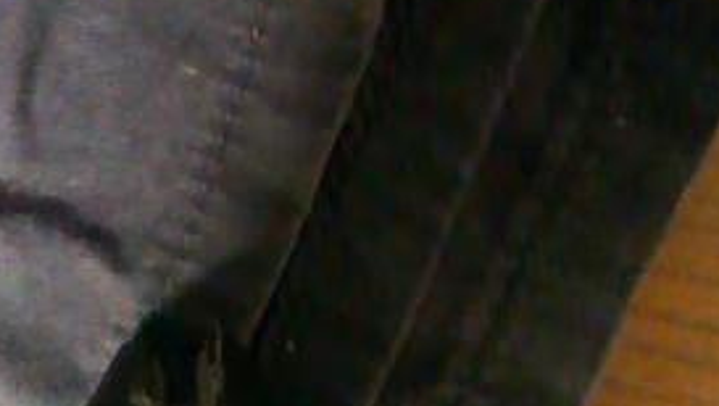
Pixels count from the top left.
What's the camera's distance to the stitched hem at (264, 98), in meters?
0.094 meters
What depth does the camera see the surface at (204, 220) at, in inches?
3.8 inches
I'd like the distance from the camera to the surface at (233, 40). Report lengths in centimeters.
9.2 centimeters
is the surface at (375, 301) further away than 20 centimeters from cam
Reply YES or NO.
NO
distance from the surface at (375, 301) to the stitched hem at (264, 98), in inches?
1.0 inches
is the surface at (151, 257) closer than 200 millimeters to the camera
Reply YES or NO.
YES
